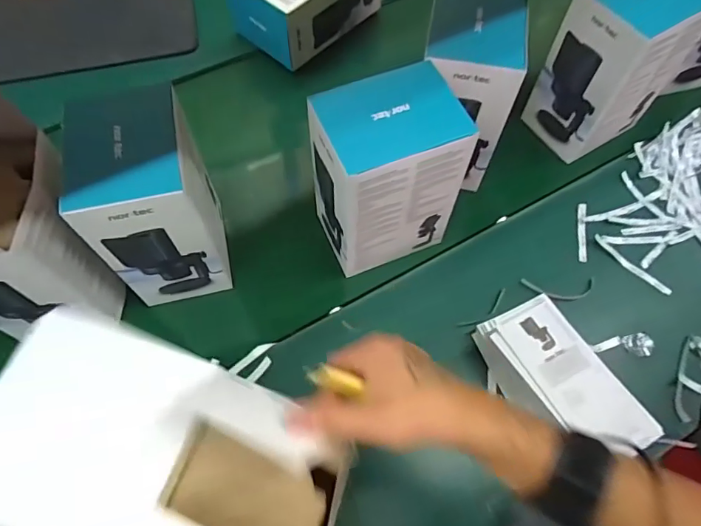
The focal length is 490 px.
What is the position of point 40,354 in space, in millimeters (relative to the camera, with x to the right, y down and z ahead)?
(-226, 67, 355)

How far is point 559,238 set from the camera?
0.71 m

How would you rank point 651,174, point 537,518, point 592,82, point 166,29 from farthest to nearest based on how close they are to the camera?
point 166,29 > point 651,174 > point 592,82 > point 537,518

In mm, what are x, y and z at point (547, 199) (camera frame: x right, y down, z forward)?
(293, -94, 722)

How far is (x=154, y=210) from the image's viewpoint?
0.48m

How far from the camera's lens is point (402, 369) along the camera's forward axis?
341mm

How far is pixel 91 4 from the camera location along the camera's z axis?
1181mm

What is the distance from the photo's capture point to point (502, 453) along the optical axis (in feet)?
1.00

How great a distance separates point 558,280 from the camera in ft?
2.24

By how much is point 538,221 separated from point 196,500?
22.84 inches

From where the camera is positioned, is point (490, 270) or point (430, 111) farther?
point (490, 270)

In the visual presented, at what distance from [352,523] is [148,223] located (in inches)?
15.32

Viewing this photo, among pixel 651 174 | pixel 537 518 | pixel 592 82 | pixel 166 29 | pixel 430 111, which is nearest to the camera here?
pixel 537 518

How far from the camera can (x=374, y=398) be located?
336 millimetres

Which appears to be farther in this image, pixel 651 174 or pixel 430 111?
pixel 651 174

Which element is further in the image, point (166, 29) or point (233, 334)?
point (166, 29)

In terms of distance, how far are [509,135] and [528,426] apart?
64.8 cm

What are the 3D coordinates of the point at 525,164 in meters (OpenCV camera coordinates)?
(0.306, -0.173, 0.852)

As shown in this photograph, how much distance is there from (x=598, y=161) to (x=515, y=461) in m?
0.64

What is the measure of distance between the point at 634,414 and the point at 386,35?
0.74 m

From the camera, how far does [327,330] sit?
2.110 ft

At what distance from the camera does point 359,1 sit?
84.0 centimetres

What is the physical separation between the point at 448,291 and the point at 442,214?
125mm
